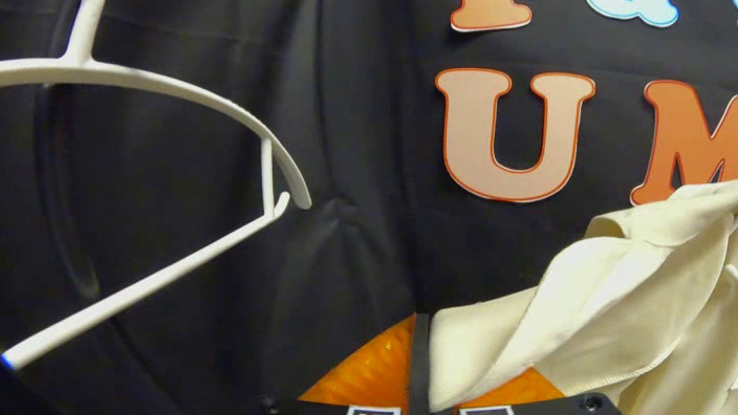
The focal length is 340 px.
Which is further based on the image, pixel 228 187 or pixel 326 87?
pixel 326 87

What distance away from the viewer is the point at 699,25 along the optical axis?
1.151 feet

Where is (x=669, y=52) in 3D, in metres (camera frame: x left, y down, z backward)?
(-0.619, -0.350, -0.414)

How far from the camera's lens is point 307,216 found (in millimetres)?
683

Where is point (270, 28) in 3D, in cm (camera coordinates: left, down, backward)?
(21.2, -38.3, -55.6)

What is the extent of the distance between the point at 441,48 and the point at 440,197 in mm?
383

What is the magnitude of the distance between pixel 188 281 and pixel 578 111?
31.86 inches

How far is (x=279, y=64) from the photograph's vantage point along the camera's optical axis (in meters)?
0.588

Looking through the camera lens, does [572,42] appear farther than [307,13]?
No

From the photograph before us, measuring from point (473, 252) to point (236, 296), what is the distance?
52.5cm

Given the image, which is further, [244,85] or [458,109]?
[458,109]

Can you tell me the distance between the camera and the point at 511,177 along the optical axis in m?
0.651

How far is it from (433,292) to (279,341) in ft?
1.349

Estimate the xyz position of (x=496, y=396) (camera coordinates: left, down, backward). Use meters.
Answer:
(-0.035, 0.070, -0.085)

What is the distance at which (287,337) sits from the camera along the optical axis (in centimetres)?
67.9

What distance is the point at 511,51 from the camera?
57.7 centimetres

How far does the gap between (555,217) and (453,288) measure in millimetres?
325

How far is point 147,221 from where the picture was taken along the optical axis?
15.81 inches

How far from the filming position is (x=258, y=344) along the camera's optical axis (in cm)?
62.9

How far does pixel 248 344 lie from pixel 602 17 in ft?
3.518

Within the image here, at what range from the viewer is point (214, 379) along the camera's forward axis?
1.724 feet
